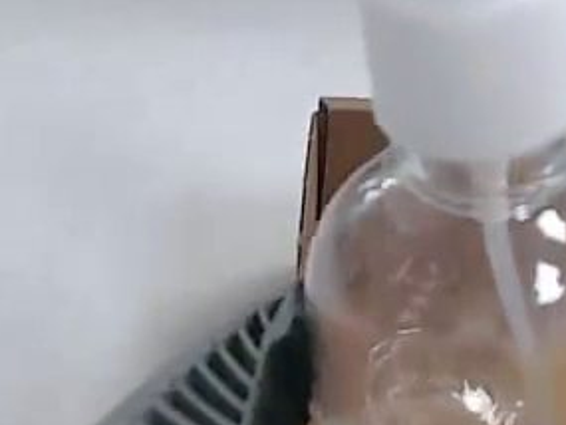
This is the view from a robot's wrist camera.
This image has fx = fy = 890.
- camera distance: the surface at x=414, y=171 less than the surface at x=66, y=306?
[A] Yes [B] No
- A
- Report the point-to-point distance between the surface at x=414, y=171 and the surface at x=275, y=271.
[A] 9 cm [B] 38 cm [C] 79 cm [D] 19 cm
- D
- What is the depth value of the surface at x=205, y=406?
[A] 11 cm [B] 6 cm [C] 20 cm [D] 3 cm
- A
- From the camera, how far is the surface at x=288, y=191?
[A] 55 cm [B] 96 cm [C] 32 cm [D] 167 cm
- C
